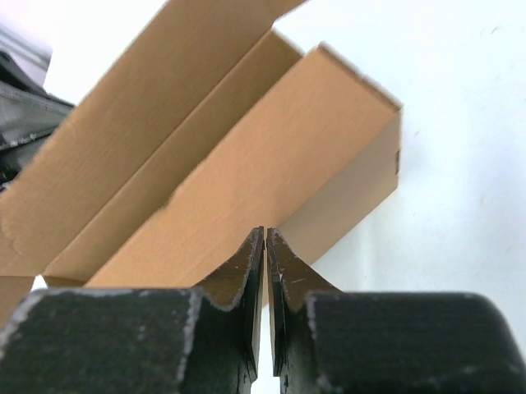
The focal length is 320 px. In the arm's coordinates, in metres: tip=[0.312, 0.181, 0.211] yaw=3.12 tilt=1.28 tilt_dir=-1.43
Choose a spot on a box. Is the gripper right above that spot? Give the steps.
Box: pixel (238, 190)
Going straight down, the gripper lands at: (357, 273)
Error right in the image ≈ -0.023 m
Error up in the image ≈ 0.031 m
Image right, in the arm's axes = (cos(yaw), sin(yaw)) = (cos(3.12), sin(3.12)) = (-1.000, 0.022)
Image up, in the arm's axes = (-sin(yaw), cos(yaw)) = (-0.022, -1.000)
Move = error right · image right + error up · image up = -0.023 · (-1.000, 0.022) + 0.031 · (-0.022, -1.000) = (0.022, -0.032) m
New position = tip + move = (0.312, 0.181) + (0.022, -0.032) = (0.334, 0.149) m
Length of the move = √(0.022² + (-0.032)²) = 0.039 m
Lined up (within 0.02 m)? 0.039 ≥ 0.02, so no
